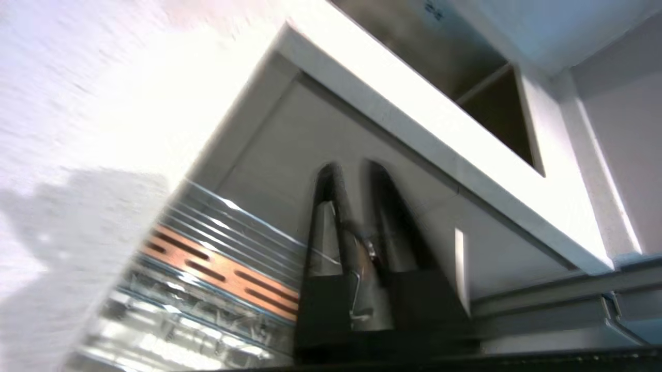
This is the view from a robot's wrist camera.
Seen from the camera, point (32, 21) lies at a depth of 0.274 metres.
The distance from the camera to point (232, 299) is 0.485 metres.
Point (47, 71) has a depth from the camera of 0.256 metres.
A straight line from point (47, 71) to point (232, 299) would be 0.347 metres long.
